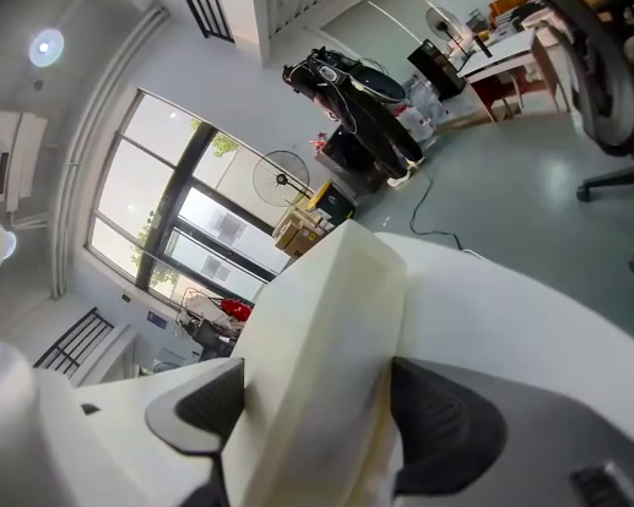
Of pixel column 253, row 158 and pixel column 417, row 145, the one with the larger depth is pixel column 253, row 158.
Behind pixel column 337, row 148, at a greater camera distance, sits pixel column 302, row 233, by 0.43 m.
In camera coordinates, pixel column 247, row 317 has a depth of 2.99 m.
